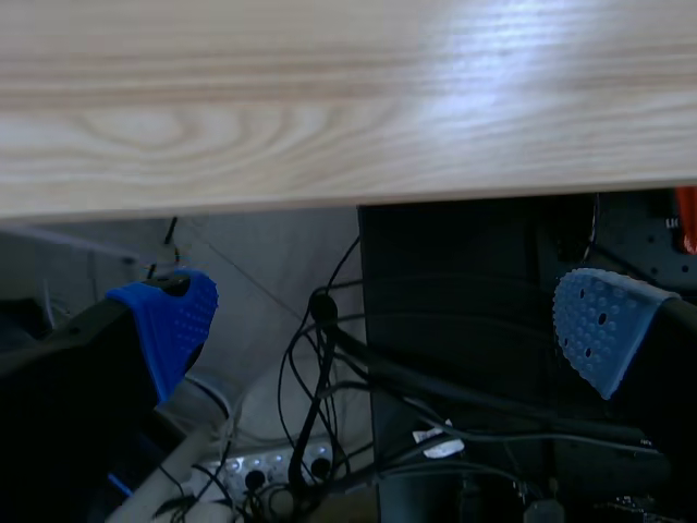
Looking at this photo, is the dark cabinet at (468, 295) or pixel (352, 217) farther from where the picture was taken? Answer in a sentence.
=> Out of the dark cabinet at (468, 295) and pixel (352, 217), the one further from the camera is pixel (352, 217).
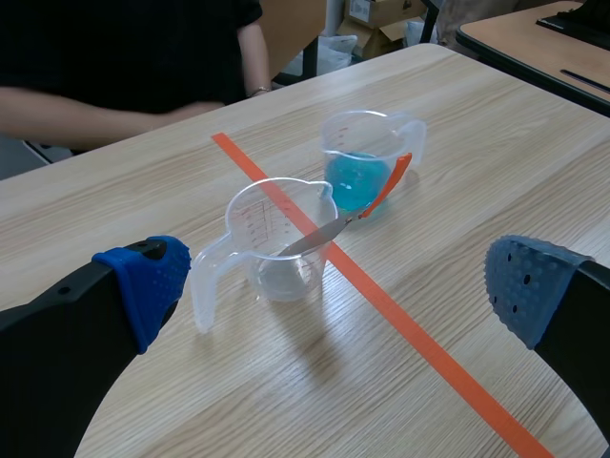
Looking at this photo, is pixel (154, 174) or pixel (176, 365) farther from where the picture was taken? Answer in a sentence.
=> Out of pixel (154, 174) and pixel (176, 365), the one further from the camera is pixel (154, 174).
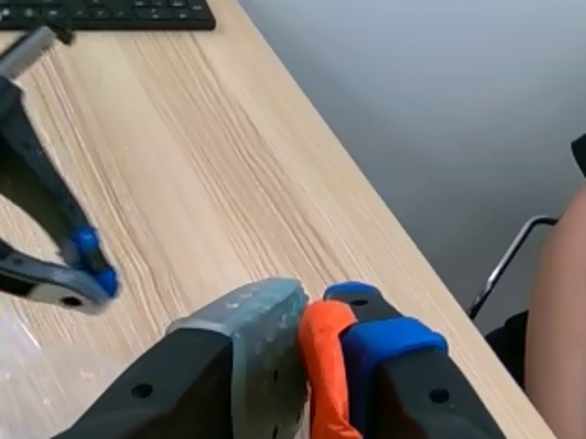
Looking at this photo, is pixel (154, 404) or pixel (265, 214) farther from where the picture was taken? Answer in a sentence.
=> Out of pixel (154, 404) and pixel (265, 214), the one further from the camera is pixel (265, 214).
